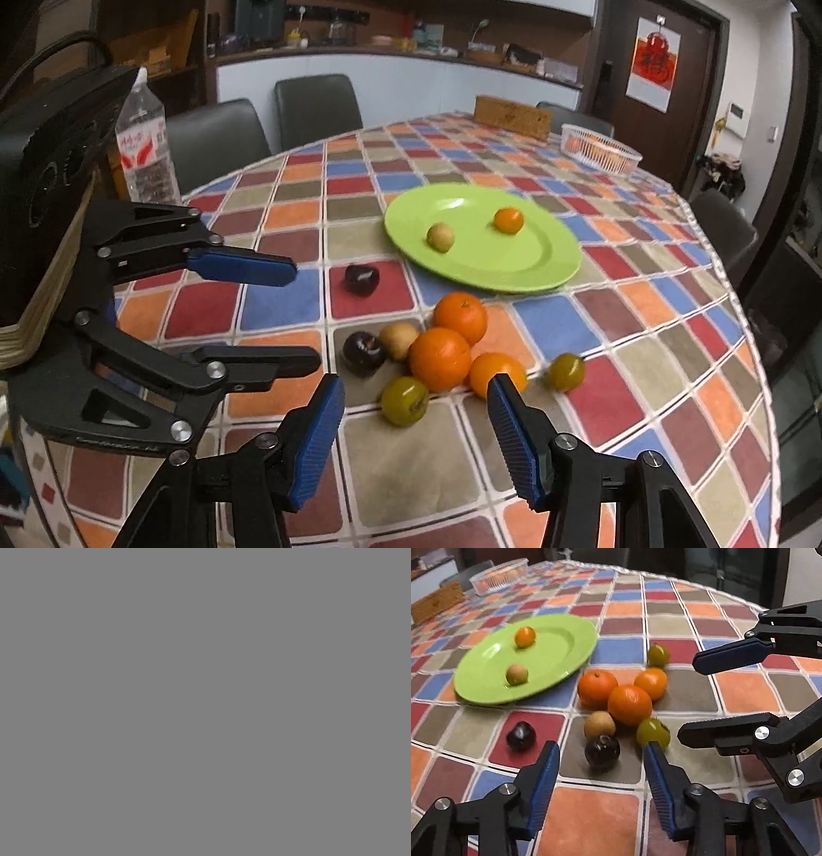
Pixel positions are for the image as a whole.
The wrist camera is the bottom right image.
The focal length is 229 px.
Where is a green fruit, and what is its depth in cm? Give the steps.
Position in the image: (654, 732)
Edges: (636, 730), (671, 737)
Apparent span = √((671 - 636)² + (737 - 730)²) = 36 px
Real span ≈ 2.7 cm
Depth = focal length · real span / apparent span = 229 · 2.7 / 36 = 17.2 cm
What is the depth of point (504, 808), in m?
0.07
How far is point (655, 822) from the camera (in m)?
0.14
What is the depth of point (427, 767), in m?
0.19
